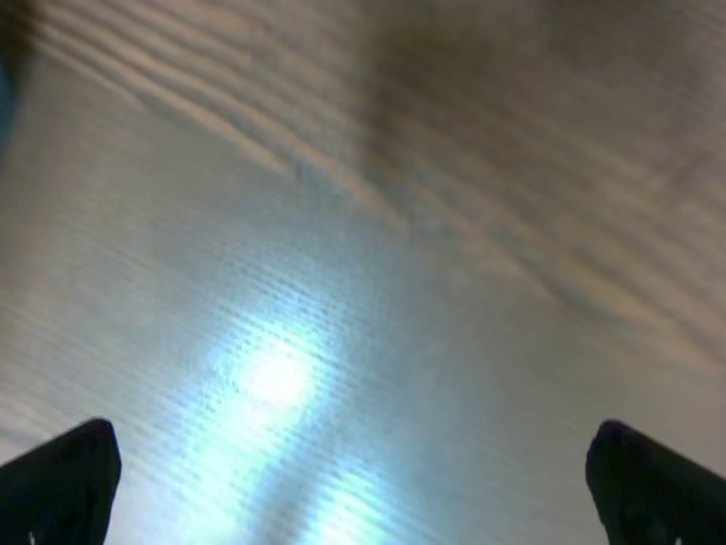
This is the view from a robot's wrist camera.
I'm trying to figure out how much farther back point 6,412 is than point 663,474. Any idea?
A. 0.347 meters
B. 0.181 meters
B. 0.181 meters

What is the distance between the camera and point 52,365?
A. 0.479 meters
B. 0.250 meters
B. 0.250 meters

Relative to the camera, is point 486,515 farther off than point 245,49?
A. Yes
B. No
A. Yes

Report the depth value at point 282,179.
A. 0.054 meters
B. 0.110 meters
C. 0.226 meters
C. 0.226 meters

